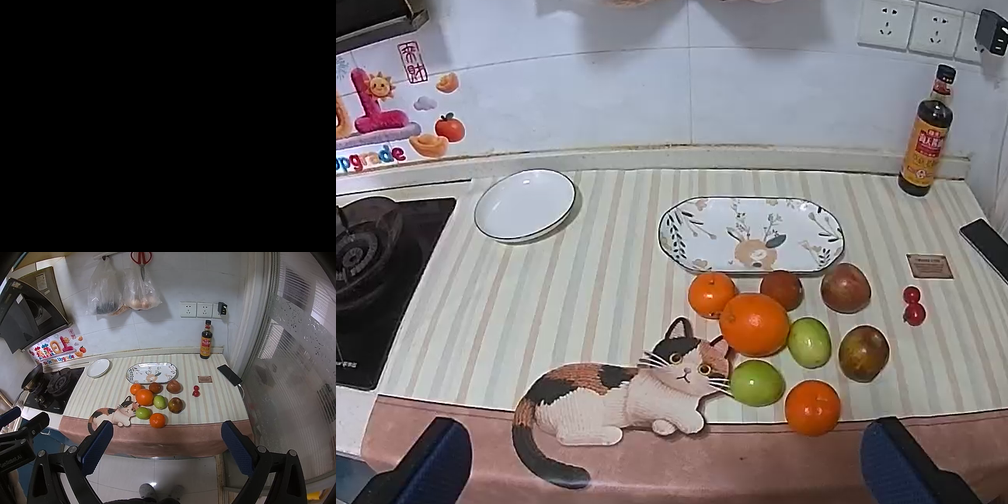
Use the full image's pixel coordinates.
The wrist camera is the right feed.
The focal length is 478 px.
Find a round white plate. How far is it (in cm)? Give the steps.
Pixel: (525, 216)
Endpoints: (475, 225), (578, 189)
Size in the image = √((578 - 475)² + (225 - 189)²) = 109 px
True size ≈ 18.2 cm
Depth = focal length · true size / size in the image = 478 · 18.2 / 109 = 79.8 cm
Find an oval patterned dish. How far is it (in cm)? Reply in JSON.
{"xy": [752, 244], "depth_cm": 69.3}
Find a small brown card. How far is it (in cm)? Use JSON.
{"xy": [929, 265], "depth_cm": 65.7}
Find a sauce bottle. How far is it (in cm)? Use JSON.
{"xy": [929, 142], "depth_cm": 67.5}
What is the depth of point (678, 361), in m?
0.582
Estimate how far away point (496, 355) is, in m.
0.598
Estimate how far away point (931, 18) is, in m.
0.566
